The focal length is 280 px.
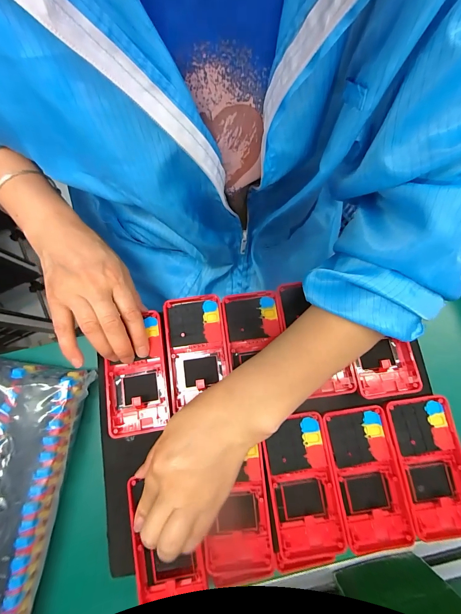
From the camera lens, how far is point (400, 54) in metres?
0.15

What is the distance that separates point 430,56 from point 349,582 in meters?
0.45

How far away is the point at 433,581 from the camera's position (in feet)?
0.87

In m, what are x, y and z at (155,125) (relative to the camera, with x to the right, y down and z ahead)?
(-0.052, -0.126, 0.195)

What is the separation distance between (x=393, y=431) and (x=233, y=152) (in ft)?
0.97

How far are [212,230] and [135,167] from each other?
114 millimetres

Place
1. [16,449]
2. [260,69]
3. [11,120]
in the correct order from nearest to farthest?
[260,69]
[11,120]
[16,449]

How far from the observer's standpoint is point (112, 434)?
277 millimetres

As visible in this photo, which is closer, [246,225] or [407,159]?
[407,159]

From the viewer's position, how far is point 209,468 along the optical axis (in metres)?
0.23

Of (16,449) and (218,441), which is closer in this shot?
(218,441)

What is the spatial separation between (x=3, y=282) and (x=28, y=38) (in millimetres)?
1023

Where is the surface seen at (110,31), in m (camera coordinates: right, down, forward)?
(-0.060, -0.139, 0.142)

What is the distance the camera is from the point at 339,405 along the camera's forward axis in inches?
11.38

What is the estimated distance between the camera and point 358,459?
274mm

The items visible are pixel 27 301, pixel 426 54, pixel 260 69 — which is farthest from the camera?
pixel 27 301

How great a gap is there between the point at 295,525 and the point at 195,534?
10.3cm

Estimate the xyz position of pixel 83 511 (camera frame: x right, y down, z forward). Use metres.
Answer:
(-0.172, 0.239, 0.329)

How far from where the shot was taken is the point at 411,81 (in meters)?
0.16

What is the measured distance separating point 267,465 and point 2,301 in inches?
47.39

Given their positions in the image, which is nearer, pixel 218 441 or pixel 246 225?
pixel 218 441

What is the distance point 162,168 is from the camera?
21.5 centimetres

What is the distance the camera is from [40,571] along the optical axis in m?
0.28
